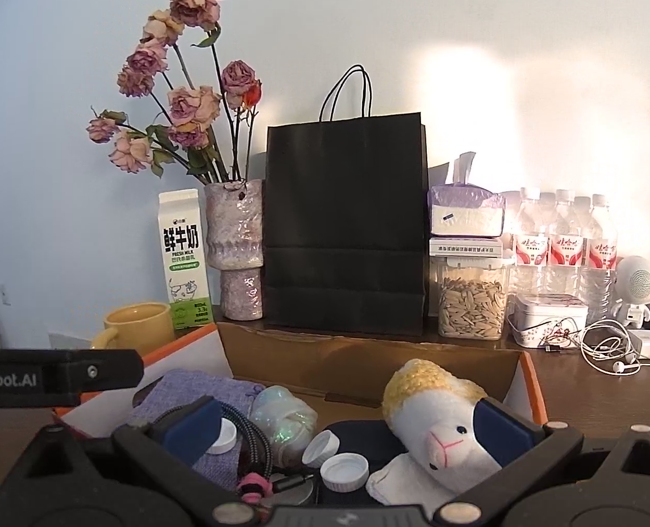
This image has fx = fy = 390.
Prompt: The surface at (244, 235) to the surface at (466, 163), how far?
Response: 35.9 cm

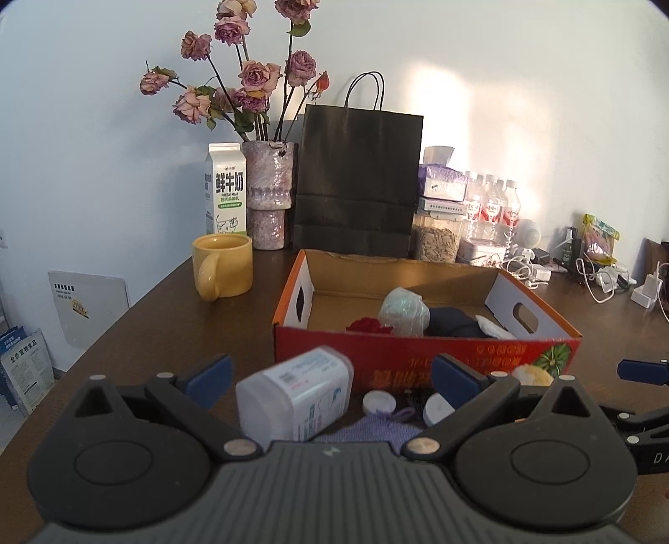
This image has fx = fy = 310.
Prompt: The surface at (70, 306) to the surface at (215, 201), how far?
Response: 82.6 cm

